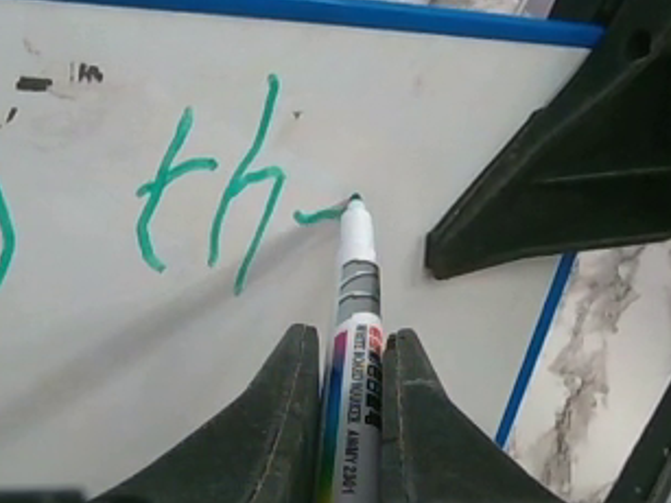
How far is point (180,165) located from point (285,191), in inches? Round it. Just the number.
1
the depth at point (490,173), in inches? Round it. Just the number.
9
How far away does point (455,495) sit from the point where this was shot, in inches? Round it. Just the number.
3
